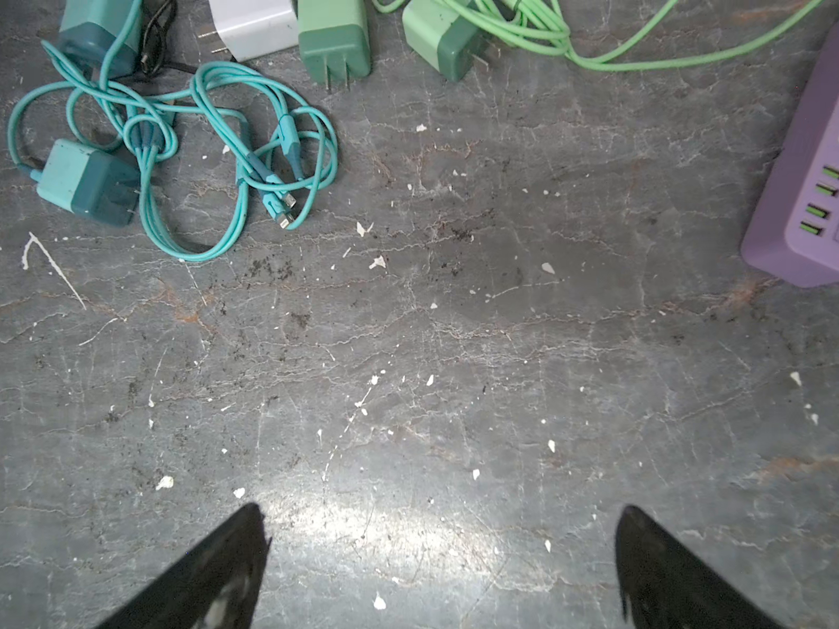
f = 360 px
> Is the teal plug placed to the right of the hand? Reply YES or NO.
NO.
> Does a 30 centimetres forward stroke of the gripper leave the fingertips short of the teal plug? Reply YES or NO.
NO.
